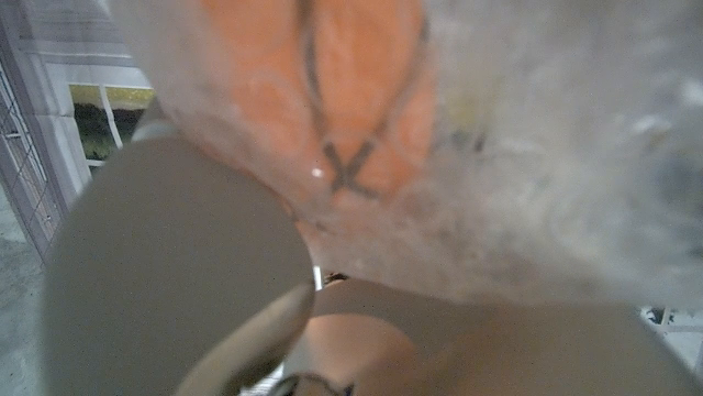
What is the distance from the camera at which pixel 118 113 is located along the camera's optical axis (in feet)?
1.42

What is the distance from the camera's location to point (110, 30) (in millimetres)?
391

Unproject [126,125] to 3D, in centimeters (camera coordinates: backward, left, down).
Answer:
(-44.2, 39.6, -13.1)

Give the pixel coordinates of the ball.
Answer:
(357,99)

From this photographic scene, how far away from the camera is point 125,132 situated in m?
0.45

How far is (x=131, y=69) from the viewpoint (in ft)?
1.34

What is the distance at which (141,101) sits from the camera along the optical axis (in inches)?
16.78

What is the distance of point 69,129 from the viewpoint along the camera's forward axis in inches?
18.01

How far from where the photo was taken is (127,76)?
41.2cm

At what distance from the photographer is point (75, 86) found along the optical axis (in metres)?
0.43
